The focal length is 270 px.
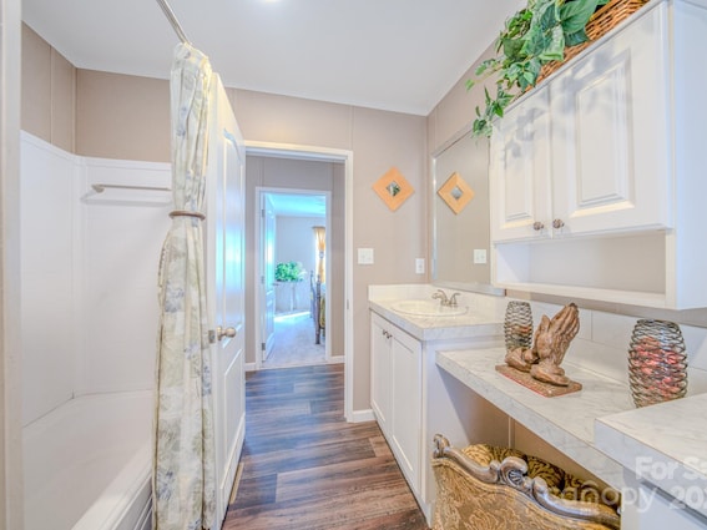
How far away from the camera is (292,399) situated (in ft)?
8.05

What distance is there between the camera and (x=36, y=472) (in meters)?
1.32

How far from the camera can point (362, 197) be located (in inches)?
84.1

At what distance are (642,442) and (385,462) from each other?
155cm

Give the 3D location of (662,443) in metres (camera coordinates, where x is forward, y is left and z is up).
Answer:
(0.45, -0.54, -0.31)

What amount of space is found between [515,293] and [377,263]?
3.38 ft

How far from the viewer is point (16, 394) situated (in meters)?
0.53

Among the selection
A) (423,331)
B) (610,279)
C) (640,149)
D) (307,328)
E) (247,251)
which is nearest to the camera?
(640,149)

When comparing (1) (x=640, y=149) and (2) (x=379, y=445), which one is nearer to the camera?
(1) (x=640, y=149)

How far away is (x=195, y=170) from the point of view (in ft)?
3.66

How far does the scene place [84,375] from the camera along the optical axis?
70.0 inches

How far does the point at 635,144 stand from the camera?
0.67m

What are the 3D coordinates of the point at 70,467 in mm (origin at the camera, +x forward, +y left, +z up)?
(1431, 1397, -1003)

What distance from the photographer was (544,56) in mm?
788

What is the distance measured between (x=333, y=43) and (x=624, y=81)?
145 cm

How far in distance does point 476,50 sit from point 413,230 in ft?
3.94

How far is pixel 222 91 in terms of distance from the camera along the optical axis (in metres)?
1.33

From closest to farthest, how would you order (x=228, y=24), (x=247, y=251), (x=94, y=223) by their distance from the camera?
(x=228, y=24), (x=94, y=223), (x=247, y=251)

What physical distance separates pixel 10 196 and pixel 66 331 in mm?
1680

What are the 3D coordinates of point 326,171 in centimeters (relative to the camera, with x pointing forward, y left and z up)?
(340, 32, 115)

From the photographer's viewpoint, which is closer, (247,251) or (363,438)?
(363,438)

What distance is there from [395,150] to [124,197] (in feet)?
6.30

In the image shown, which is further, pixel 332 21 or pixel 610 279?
pixel 332 21
